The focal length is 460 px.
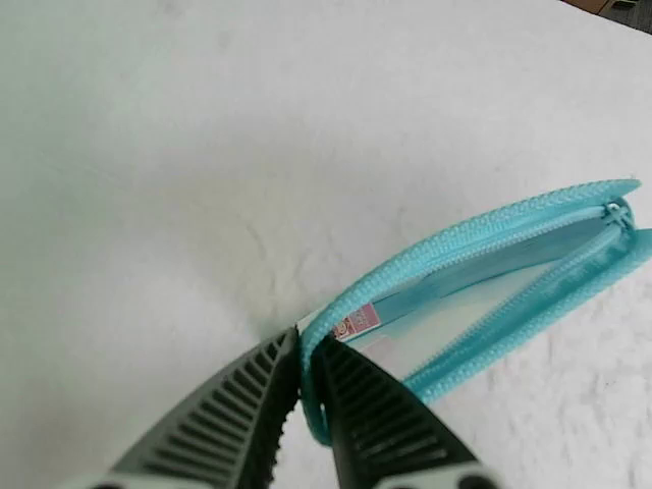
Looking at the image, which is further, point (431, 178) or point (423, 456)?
point (431, 178)

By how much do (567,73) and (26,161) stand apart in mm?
421

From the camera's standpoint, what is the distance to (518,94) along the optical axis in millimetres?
371

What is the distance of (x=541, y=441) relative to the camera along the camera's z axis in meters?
0.303

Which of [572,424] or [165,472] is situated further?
[572,424]

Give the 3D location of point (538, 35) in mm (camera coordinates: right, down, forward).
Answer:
(176, -176, 385)

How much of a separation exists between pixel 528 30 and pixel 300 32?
19.0 centimetres

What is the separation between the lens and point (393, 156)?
0.350 meters

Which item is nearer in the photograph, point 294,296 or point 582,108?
point 294,296

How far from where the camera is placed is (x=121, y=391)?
0.292m

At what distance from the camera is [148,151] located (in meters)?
0.336

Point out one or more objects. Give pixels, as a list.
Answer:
- small pink label (357, 319)

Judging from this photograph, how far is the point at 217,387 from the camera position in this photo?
0.356 feet

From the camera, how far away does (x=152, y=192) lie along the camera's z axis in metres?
0.328

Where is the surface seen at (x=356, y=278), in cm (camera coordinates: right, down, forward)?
(2.1, 2.2, 32.1)

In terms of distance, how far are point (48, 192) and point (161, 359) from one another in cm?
14.3

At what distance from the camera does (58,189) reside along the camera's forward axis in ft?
1.059

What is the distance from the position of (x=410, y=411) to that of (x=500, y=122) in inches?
12.49
